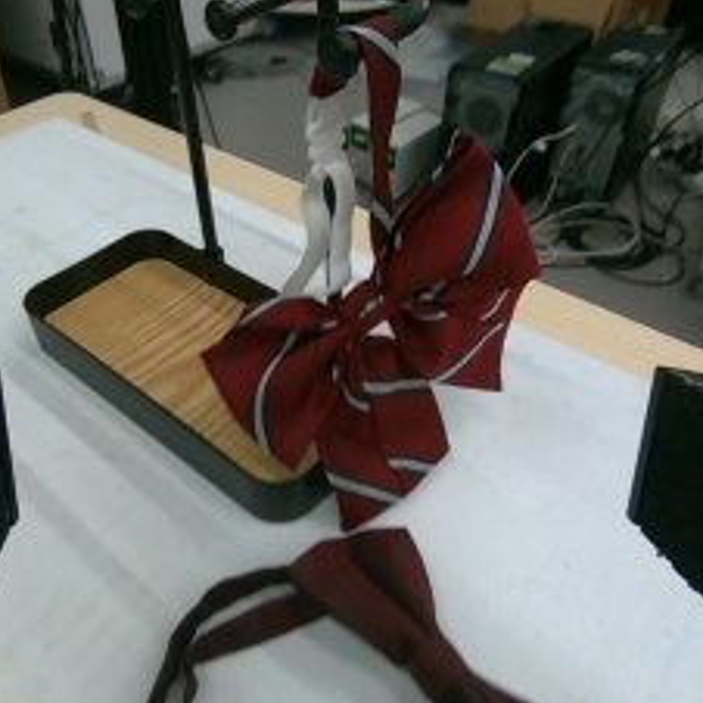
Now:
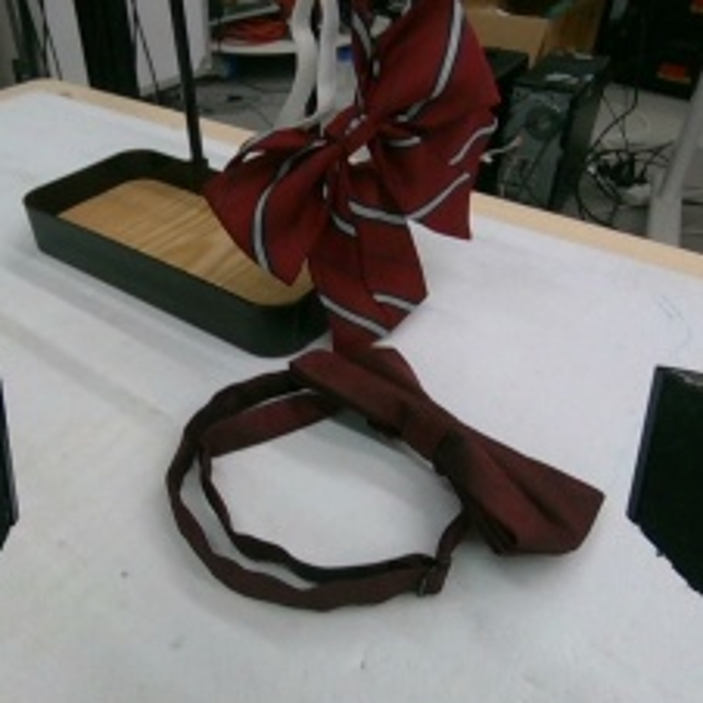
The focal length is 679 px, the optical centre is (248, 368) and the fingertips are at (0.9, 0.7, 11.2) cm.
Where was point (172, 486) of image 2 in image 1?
out of view
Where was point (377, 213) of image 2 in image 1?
[395, 384]
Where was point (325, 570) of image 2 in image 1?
out of view
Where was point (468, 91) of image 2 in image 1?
[506, 262]
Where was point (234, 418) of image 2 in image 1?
[227, 620]
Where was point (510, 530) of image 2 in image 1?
out of view
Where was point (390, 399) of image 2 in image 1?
[394, 628]
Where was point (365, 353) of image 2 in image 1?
[373, 543]
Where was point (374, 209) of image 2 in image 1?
[391, 382]
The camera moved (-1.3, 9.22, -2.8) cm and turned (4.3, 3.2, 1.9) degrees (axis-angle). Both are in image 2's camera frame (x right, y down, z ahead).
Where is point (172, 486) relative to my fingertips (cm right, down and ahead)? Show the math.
In image 1: out of view, so can't triangulate
Estimated depth: about 24.1 cm
Right of the camera = (x - centre x) * depth / focal length = (172 - 248) * 24.1 / 679 = -2.7 cm
Down from the camera = (y - centre y) * depth / focal length = (486 - 368) * 24.1 / 679 = 4.2 cm
Offset = (right, down, depth) - fingertips = (-2.7, 4.2, 24.1) - (0.9, 0.7, 11.2) = (-3.6, 3.5, 12.9) cm
If I closed now, would that point be between the fingertips? no
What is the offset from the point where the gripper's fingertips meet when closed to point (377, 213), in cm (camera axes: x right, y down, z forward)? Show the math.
In image 1: (395, 384)
Lens distortion: small
Corrected for the turn = (395, 384) rotated by (-4.3, -3.2, -1.9) degrees = (358, 431)
Shift in y = 431 - 213 = 218 px
Pixels from centre = 431 - 368 = 63 px
Depth = (focal length * move down - pixels from centre * move ahead) / shift = (679 * 9.22 - 63 * (-2.8)) / 218 = (6260.38 - (-176.4)) / 218 = 6436.78 / 218 = 29.5 cm
Right of the camera = (x - centre x) * depth / focal length = (377 - 248) * 29.5 / 679 = 5.6 cm
Down from the camera = (y - centre y) * depth / focal length = (213 - 368) * 29.5 / 679 = -6.7 cm
Offset = (right, down, depth) - fingertips = (5.6, -6.7, 29.5) - (0.9, 0.7, 11.2) = (4.7, -7.4, 18.3) cm
If I closed now, would that point be between the fingertips? no
